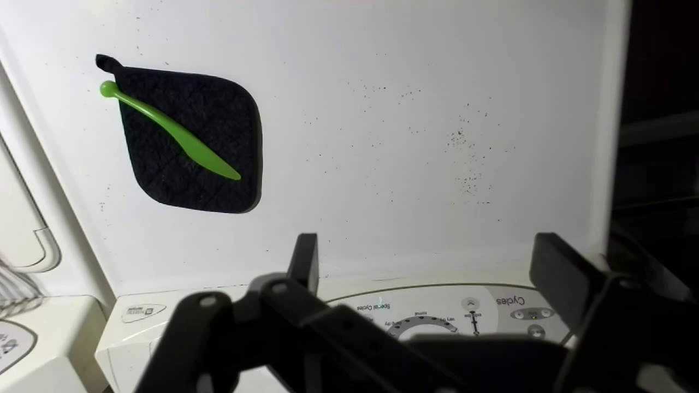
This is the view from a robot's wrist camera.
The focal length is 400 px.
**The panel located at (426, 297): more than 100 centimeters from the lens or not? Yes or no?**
no

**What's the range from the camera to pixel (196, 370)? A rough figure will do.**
8 centimeters

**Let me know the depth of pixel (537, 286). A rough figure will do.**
16 centimeters

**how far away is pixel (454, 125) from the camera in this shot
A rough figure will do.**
46 centimeters

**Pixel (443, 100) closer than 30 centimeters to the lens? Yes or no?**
no

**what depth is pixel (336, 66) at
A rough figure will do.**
44 centimeters

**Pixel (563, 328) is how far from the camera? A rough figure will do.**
44 centimeters

